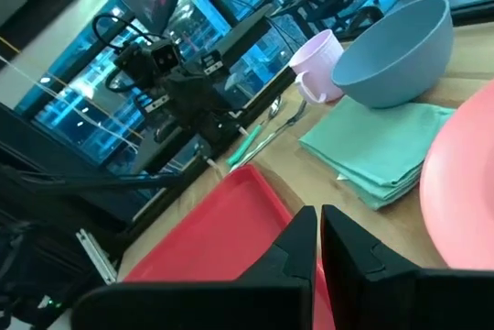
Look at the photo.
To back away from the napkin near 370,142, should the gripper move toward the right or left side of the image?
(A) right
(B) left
(B)
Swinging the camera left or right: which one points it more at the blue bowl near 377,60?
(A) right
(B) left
(A)
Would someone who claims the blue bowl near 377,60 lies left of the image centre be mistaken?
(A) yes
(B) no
(A)
